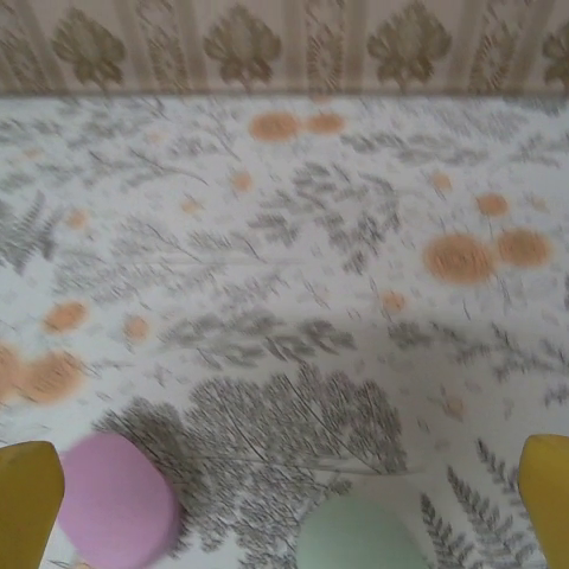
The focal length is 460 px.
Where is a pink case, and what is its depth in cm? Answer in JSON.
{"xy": [119, 499], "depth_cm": 18.7}
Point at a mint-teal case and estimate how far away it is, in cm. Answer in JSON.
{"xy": [362, 535], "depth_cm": 17.4}
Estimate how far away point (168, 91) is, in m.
0.417
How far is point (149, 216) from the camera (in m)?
0.317
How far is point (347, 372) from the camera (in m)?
0.239
